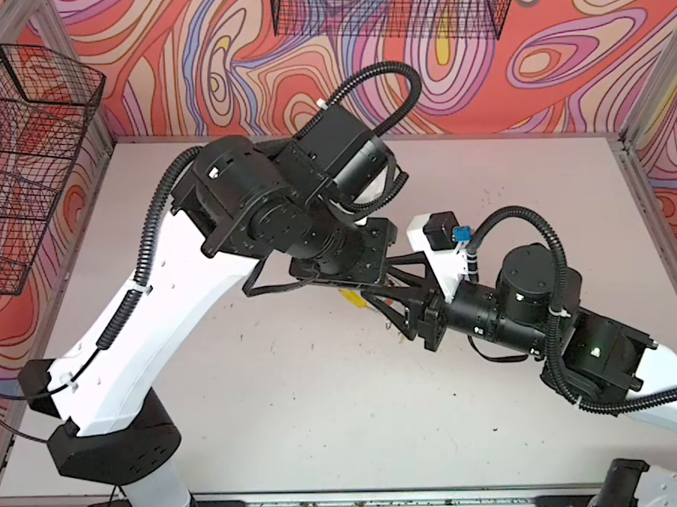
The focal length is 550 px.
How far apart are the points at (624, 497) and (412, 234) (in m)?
0.417
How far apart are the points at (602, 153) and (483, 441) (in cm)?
72.8
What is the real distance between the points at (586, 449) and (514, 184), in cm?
53.5
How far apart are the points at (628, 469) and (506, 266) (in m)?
0.369
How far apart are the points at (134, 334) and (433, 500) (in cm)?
58.6
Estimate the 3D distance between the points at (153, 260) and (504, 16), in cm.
67.0
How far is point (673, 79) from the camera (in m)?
1.137
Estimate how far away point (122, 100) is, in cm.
119.6
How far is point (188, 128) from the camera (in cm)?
125.9
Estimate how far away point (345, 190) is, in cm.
44.6
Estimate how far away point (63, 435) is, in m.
0.393
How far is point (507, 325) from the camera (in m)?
0.562
